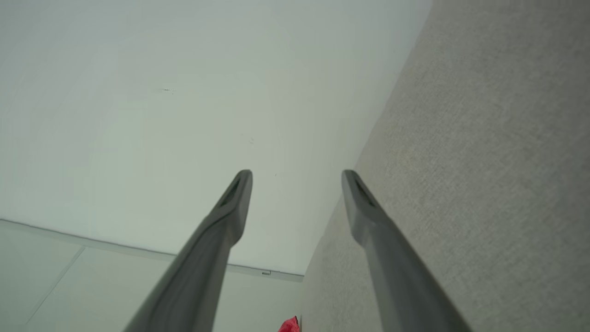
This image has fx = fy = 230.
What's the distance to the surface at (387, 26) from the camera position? 0.469 m
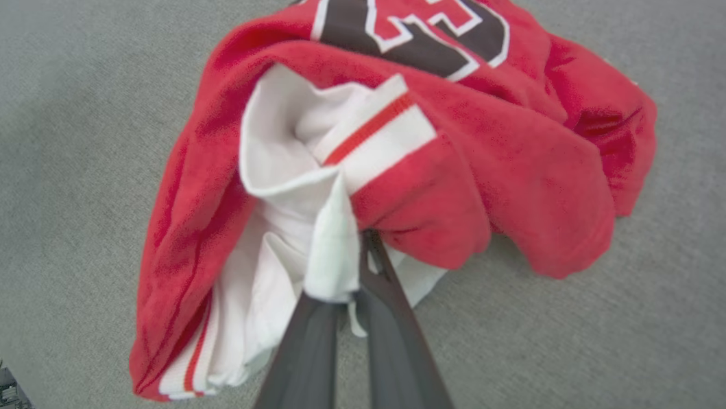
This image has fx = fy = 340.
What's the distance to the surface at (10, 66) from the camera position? 0.259 m
